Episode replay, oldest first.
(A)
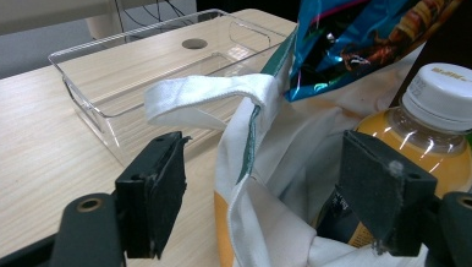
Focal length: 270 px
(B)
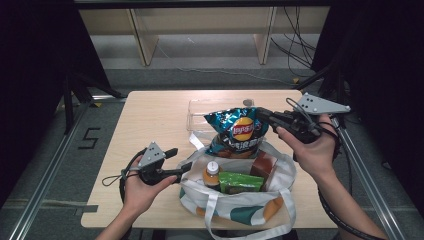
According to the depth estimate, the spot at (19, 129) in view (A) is 32 centimeters from the camera.
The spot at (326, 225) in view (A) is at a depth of 19 centimeters.
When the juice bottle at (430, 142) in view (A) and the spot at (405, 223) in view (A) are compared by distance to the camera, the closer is the spot at (405, 223) in view (A).
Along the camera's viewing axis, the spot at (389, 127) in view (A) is 13 centimeters out.
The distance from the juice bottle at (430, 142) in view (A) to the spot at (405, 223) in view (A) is 7 centimeters.
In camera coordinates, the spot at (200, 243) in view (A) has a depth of 22 centimeters.
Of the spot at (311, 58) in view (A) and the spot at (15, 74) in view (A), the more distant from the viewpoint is the spot at (15, 74) in view (A).
